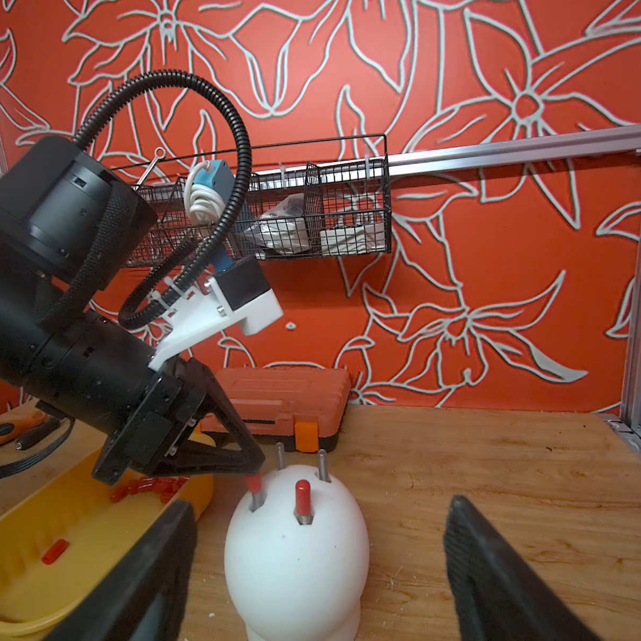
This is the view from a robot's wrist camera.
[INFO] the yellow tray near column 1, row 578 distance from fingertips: 44.4 cm
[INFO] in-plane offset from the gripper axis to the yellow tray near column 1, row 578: left: 31.2 cm, down: 28.4 cm
